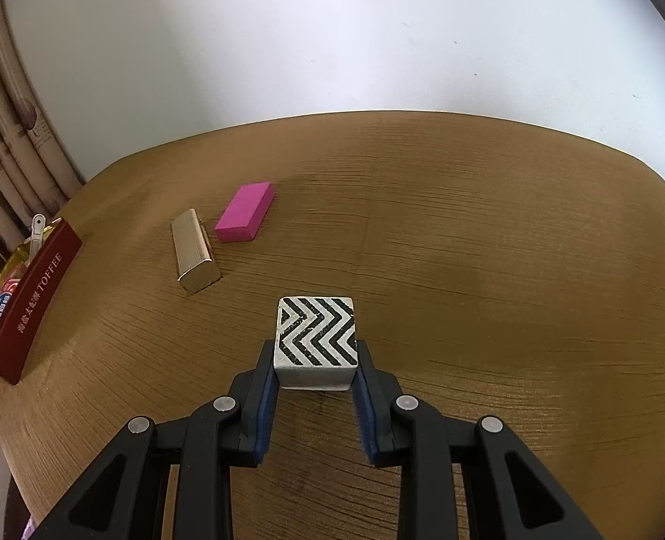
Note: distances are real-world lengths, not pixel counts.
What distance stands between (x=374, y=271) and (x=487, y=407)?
0.112 metres

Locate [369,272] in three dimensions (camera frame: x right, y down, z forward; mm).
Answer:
(24, 2, 191)

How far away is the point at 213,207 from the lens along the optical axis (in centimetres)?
28.1

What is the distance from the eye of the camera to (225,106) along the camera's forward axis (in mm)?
433

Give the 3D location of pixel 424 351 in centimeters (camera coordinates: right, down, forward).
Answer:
(5.1, 4.5, 14.9)

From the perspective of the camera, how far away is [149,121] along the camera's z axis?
0.484 meters

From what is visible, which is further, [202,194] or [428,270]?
[202,194]

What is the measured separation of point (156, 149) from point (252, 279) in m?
0.548

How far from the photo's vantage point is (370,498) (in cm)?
10.2

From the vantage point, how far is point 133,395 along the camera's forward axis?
0.150 m

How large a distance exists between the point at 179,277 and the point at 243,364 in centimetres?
8.4

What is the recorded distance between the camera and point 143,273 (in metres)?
0.231

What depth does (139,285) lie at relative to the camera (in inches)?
8.69

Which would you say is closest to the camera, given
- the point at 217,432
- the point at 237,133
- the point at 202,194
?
the point at 217,432

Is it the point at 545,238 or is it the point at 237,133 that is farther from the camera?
the point at 237,133

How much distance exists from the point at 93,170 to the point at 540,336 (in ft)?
3.622

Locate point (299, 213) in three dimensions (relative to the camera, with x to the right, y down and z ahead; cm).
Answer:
(-2.9, -4.9, 24.6)

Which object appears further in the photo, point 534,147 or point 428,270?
point 534,147

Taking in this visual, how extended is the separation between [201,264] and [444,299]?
16.5cm

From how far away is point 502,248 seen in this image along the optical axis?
185 mm

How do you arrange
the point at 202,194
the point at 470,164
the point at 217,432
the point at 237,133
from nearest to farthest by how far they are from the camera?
the point at 217,432 → the point at 470,164 → the point at 202,194 → the point at 237,133

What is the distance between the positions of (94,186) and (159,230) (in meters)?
0.461

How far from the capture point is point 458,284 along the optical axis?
0.173m
